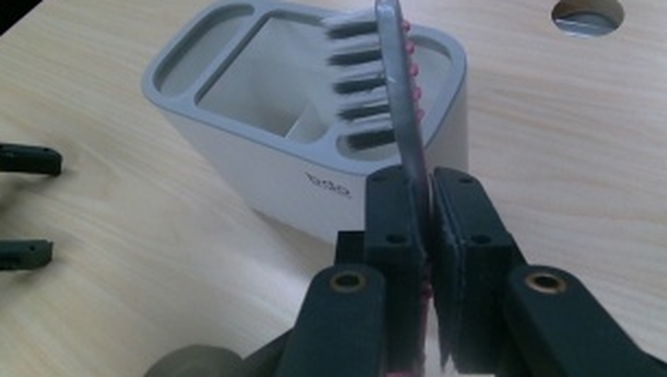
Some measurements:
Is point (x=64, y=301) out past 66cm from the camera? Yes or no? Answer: No
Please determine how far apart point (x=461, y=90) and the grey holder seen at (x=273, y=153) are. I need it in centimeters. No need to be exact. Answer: 8cm
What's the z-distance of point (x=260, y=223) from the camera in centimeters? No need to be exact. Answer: 31cm
